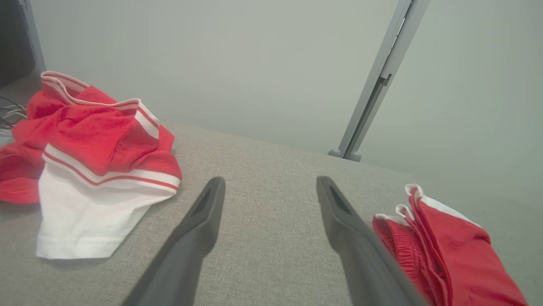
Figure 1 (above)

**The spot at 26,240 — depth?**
19.7 cm.

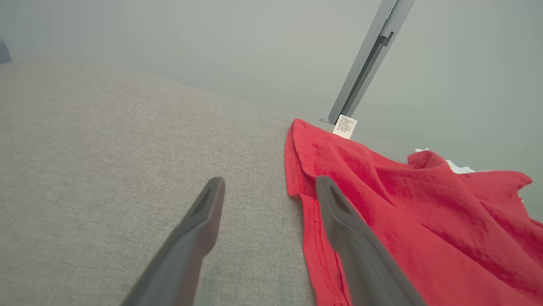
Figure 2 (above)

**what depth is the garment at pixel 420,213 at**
22.0 cm.

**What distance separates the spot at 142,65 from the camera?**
63.9 cm.

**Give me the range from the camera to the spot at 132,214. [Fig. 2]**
15.9 cm.

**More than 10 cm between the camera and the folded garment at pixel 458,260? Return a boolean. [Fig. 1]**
True

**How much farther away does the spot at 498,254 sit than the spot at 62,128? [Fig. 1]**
8.3 cm.

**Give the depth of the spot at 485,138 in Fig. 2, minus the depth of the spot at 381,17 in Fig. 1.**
12.9 cm.

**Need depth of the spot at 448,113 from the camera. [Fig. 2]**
67.8 cm.

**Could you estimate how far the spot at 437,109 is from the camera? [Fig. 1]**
69.3 cm.

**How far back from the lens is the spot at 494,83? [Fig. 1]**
63.8 cm.

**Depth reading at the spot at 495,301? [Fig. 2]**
16.0 cm.

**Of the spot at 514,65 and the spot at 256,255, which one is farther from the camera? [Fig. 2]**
The spot at 514,65.

